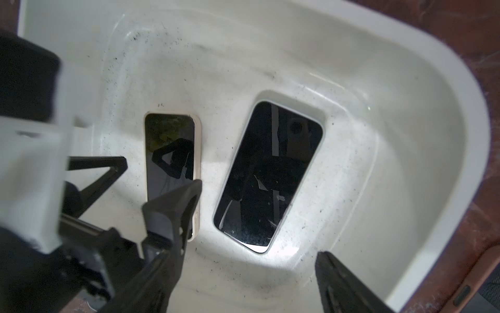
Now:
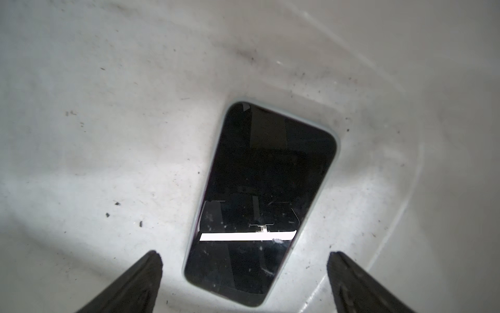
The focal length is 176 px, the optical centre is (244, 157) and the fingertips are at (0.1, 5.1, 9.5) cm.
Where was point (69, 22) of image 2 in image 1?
[172, 54]
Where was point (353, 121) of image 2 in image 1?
[336, 118]
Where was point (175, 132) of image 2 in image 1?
[221, 119]
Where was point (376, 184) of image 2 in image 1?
[353, 163]
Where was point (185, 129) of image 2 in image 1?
[227, 118]
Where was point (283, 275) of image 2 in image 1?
[284, 232]
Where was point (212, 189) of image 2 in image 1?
[240, 159]
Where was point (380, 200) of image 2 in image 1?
[355, 174]
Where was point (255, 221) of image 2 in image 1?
[266, 188]
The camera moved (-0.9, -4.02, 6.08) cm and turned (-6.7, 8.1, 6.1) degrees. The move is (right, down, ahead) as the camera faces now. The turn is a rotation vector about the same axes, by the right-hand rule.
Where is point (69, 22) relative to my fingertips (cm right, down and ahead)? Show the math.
In image 1: (172, 54)
Lens distortion: small, but non-square pixels can throw off triangulation
Depth ≈ 11.0 cm
Right of the camera ≈ -10.9 cm
Down from the camera ≈ -7.9 cm
Offset = (right, down, depth) - fingertips = (-10.9, -7.9, 11.0) - (0.1, 5.1, 9.5) = (-11.0, -13.0, 1.5) cm
Between the fingers? no
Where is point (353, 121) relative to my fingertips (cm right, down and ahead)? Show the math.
In image 1: (336, 118)
Lens distortion: small
Without the rotation = (336, 118) rotated by (6.7, -8.1, -6.1) degrees = (303, 91)
Shift in x = 303 - 353 = -50 px
Pixels from centre = 303 - 244 = 59 px
Depth = (focal length * move right - pixels from centre * move ahead) / shift = (176 * (-0.9) - 59 * 6.08) / (-50) = (-158.4 - 358.72) / (-50) = -517.12 / (-50) = 10.3 cm
Right of the camera ≈ 6.4 cm
Down from the camera ≈ -1.9 cm
Offset = (right, down, depth) - fingertips = (6.4, -1.9, 10.3) - (0.1, 5.1, 9.5) = (6.3, -7.0, 0.8) cm
Between the fingers? no
